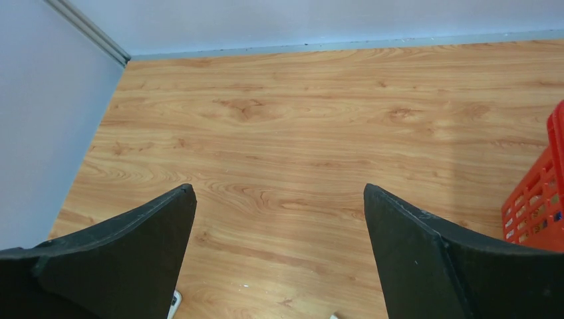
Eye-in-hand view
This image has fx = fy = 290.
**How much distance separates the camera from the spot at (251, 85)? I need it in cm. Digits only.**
64.5

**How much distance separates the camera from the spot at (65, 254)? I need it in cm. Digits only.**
6.2

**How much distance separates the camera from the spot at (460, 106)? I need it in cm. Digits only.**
48.4

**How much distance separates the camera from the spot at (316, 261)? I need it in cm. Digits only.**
46.1

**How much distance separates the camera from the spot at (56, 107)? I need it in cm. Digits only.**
70.4

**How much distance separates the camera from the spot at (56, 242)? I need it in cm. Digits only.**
7.6

